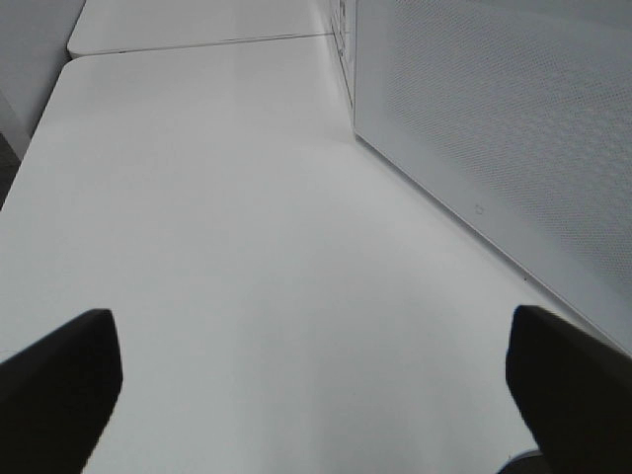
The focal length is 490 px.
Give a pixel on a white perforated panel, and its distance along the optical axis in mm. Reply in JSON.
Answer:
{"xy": [494, 118], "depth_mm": 383}

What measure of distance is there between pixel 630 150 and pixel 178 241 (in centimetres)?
37.4

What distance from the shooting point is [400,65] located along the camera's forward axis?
448mm

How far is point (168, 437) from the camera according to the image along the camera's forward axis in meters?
0.350

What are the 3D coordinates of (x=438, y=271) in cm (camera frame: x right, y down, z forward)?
(11.2, 5.0, 43.7)

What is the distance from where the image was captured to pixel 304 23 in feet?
2.520

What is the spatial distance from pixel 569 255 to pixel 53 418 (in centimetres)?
38.3

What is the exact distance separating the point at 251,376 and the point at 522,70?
0.299 metres

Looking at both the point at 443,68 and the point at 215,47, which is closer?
the point at 443,68

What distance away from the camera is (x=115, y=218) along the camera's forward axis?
499mm

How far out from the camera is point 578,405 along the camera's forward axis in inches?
3.70

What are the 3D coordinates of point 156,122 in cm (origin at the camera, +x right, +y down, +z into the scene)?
(-19.6, -11.5, 60.8)

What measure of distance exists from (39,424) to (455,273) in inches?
15.31

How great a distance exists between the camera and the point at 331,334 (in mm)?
399

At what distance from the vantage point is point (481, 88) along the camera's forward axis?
1.247 feet

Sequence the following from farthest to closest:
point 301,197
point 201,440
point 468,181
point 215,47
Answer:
point 215,47, point 301,197, point 468,181, point 201,440

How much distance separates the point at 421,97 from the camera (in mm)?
443

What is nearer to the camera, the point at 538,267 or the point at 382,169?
the point at 538,267
